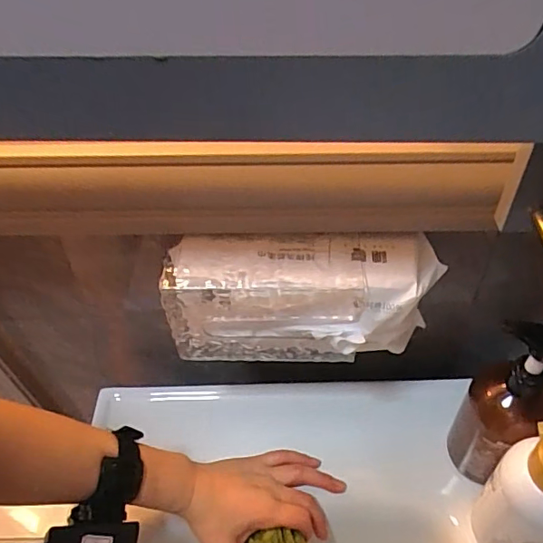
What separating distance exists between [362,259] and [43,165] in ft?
0.894

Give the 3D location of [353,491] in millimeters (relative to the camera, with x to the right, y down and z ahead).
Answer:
(89, 236, 526)

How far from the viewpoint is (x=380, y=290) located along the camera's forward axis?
42.0 centimetres

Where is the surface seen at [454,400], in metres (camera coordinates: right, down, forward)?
(0.202, 0.142, 0.541)

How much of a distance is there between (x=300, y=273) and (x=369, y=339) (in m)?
0.098

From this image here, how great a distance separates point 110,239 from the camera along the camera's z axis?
50.4 centimetres

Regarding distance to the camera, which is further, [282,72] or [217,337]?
[217,337]

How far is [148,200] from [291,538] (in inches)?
12.99

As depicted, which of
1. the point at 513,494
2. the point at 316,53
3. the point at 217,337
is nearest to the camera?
the point at 316,53

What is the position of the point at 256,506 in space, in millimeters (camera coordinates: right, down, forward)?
(-14, 219, 463)

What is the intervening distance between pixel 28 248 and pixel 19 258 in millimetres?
23

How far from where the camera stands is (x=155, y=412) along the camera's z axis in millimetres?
583

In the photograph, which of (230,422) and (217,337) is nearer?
(217,337)

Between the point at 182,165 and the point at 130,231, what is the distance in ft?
0.281

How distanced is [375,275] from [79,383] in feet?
1.509

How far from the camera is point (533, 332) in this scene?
0.380 m

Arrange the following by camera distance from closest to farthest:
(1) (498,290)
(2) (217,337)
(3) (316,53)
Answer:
(3) (316,53)
(2) (217,337)
(1) (498,290)

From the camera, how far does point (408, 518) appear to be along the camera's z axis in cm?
50.1

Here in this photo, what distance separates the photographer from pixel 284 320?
0.443 metres

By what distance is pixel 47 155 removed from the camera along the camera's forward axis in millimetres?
414

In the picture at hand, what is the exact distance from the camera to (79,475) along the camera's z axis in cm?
39.9

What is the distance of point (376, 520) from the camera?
51.4 centimetres

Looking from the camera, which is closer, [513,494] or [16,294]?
[513,494]
